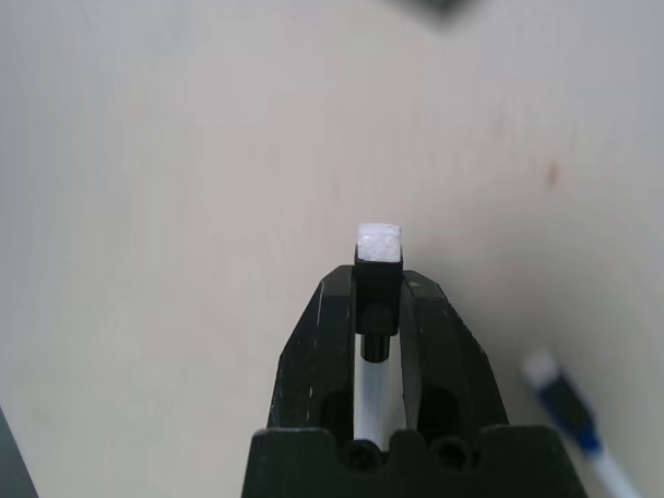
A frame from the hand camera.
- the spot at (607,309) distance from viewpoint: 17.4 centimeters
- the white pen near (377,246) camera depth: 12.0 centimeters
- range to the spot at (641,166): 17.9 centimeters
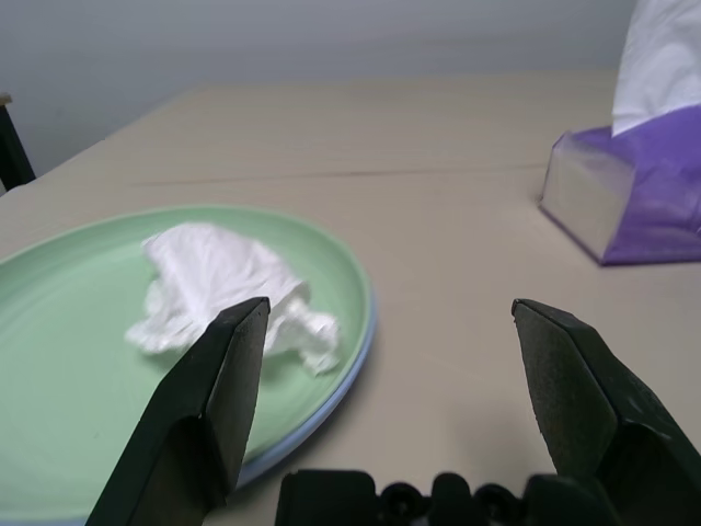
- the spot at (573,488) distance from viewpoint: 5.4 centimeters
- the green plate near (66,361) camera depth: 18.7 centimeters
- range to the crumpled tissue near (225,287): 18.6 centimeters
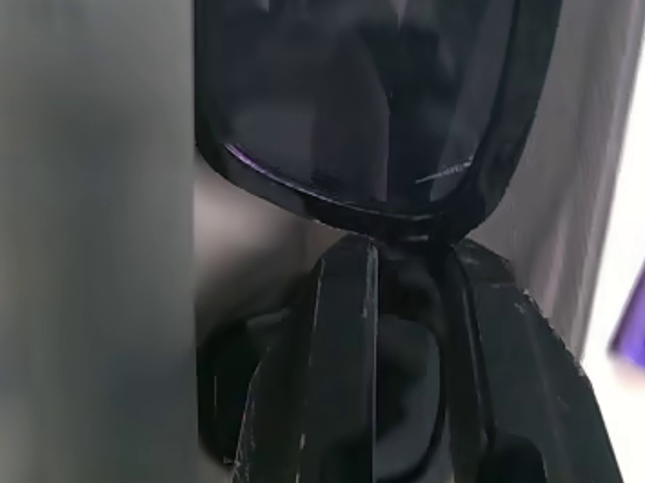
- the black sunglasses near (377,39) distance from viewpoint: 10.5 centimeters
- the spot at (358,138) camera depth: 11.2 centimeters
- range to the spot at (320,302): 10.2 centimeters
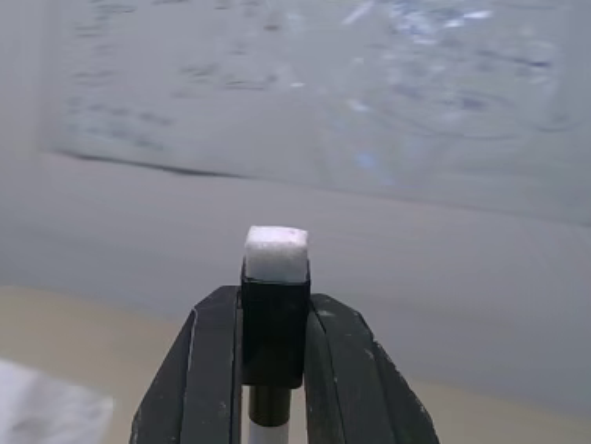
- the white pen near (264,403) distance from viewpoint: 12.4 centimeters
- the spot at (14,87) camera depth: 159.1 centimeters
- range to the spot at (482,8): 135.8 centimeters
